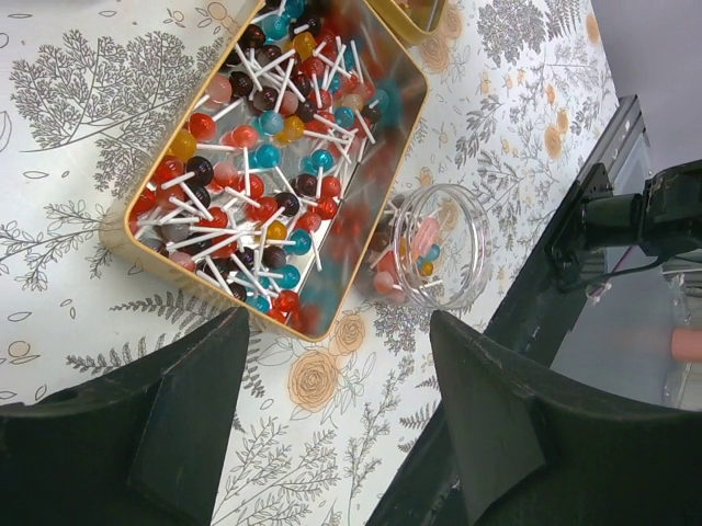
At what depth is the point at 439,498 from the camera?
1.174 feet

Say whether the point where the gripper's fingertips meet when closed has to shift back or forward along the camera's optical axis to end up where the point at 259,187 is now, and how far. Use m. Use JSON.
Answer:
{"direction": "forward", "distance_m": 0.094}

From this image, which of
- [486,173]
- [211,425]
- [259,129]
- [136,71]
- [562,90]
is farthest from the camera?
[562,90]

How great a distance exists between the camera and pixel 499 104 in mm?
427

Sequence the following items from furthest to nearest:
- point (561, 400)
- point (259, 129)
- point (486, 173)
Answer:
point (486, 173), point (259, 129), point (561, 400)

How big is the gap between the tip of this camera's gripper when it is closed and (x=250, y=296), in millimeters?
104

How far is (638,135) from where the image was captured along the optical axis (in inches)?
26.89

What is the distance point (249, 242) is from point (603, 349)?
54.9 cm

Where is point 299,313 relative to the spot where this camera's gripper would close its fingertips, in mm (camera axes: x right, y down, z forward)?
(-24, 10, 111)

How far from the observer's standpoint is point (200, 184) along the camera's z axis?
22.2cm

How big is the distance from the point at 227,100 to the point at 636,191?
0.687 m

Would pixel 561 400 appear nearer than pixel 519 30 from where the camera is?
Yes

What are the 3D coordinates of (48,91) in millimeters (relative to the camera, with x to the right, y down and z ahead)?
(-133, -79, 192)

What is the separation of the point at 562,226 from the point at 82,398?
529 mm

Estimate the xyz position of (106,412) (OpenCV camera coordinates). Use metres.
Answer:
(-0.035, 0.021, 0.063)

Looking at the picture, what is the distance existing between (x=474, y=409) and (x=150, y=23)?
238 mm

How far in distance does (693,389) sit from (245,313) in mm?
927

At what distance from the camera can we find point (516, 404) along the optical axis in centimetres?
7.8

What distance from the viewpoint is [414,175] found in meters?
0.346

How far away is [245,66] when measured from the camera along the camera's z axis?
0.759 feet

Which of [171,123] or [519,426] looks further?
[171,123]

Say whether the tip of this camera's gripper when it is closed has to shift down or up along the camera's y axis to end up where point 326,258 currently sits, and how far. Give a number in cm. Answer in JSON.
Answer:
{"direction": "up", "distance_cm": 2.4}

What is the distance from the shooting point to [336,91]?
279mm

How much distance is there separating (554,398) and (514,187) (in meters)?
0.409

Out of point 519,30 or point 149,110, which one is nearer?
point 149,110

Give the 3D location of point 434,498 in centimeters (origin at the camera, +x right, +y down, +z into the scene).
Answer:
(7.7, 19.2, 35.4)

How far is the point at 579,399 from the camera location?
74 mm
